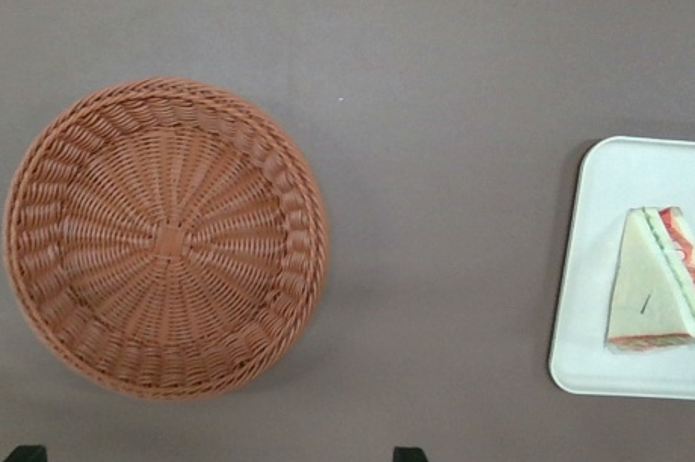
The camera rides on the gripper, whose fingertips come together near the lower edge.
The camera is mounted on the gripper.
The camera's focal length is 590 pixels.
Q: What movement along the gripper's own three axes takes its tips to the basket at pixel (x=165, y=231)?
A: Left 9 centimeters, up 2 centimeters, forward 42 centimeters
